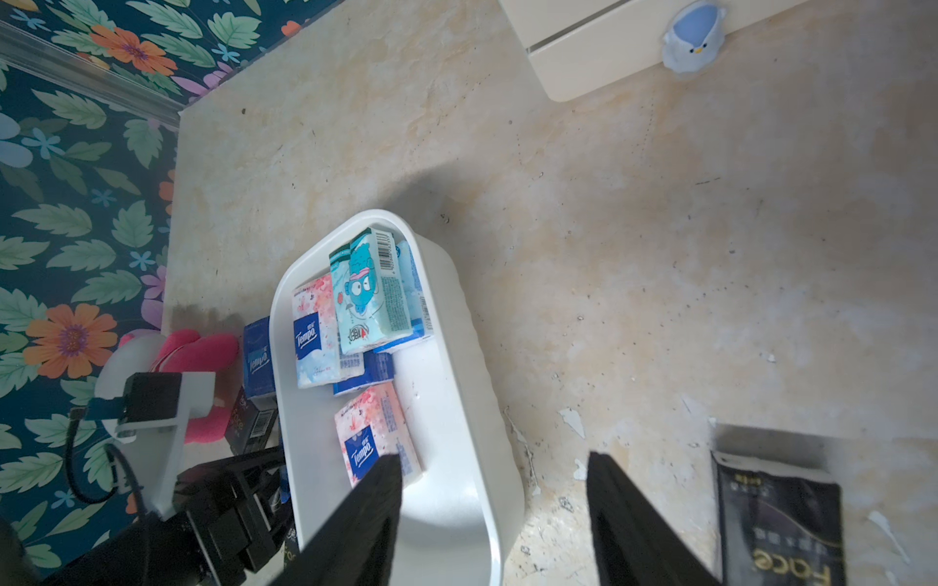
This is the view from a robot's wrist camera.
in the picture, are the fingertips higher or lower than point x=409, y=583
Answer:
higher
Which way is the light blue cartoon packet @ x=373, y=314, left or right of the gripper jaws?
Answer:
left
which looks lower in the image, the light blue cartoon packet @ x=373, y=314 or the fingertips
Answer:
the fingertips
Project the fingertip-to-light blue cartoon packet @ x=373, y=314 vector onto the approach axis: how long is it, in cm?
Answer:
approx. 12.6 cm
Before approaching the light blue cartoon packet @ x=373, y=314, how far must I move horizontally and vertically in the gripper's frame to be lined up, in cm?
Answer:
7.3 cm to the left, 2.5 cm down
